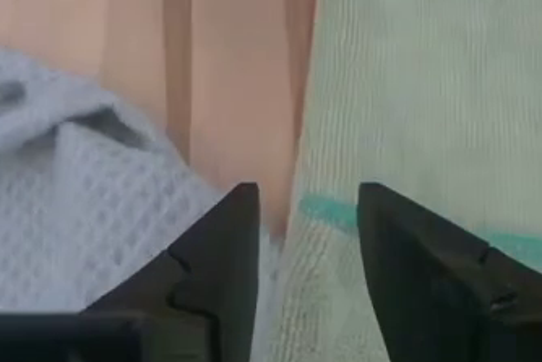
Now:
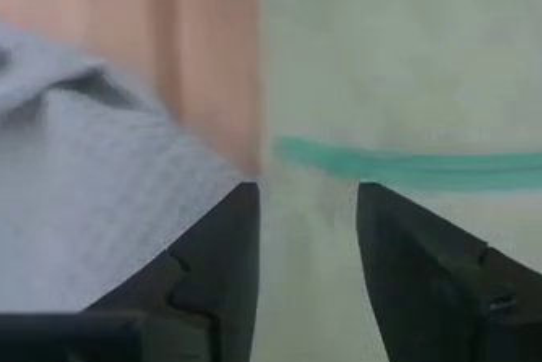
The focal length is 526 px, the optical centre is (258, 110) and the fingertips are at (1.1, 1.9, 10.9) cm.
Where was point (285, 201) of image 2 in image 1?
[306, 260]
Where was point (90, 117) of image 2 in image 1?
[101, 154]
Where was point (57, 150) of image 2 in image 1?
[68, 184]
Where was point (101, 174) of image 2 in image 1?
[110, 210]
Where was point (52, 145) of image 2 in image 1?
[64, 179]
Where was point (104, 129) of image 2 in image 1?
[115, 166]
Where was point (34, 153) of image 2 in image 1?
[46, 186]
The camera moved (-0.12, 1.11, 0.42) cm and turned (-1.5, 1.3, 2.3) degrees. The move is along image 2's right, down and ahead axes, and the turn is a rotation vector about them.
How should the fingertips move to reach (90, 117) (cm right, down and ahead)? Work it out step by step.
Match in image 1: (101, 154)
Lens distortion: small
Without the rotation = (101, 154) rotated by (1.5, -1.3, -2.3) degrees = (90, 147)
Disparity in y = 147 - 117 = 30 px
Pixels from centre = 147 - 110 = 37 px
Depth = (focal length × move down - pixels from centre × move ahead) / disparity = (526 × 1.11 - 37 × 0.42) / 30 = (583.86 - 15.54) / 30 = 568.32 / 30 = 18.9 cm
Right of the camera = (x - centre x) × depth / focal length = (90 - 258) × 18.9 / 526 = -6.0 cm
Down from the camera = (y - centre y) × depth / focal length = (117 - 110) × 18.9 / 526 = 0.3 cm
Offset = (right, down, depth) - fingertips = (-6.0, 0.3, 18.9) - (1.1, 1.9, 10.9) = (-7.1, -1.6, 8.0) cm
If I closed now, would that point be between the fingertips? no
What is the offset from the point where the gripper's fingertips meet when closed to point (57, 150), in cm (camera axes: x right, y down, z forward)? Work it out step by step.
Match in image 1: (68, 184)
Lens distortion: small
Without the rotation = (68, 184) rotated by (1.5, -1.3, -2.3) degrees = (58, 178)
Disparity in y = 178 - 150 = 28 px
Pixels from centre = 178 - 110 = 68 px
Depth = (focal length × move down - pixels from centre × move ahead) / disparity = (526 × 1.11 - 68 × 0.42) / 28 = (583.86 - 28.56) / 28 = 555.3 / 28 = 19.8 cm
Right of the camera = (x - centre x) × depth / focal length = (57 - 258) × 19.8 / 526 = -7.6 cm
Down from the camera = (y - centre y) × depth / focal length = (150 - 110) × 19.8 / 526 = 1.5 cm
Offset = (right, down, depth) - fingertips = (-7.6, 1.5, 19.8) - (1.1, 1.9, 10.9) = (-8.7, -0.4, 8.9) cm
If I closed now, would that point be between the fingertips? no
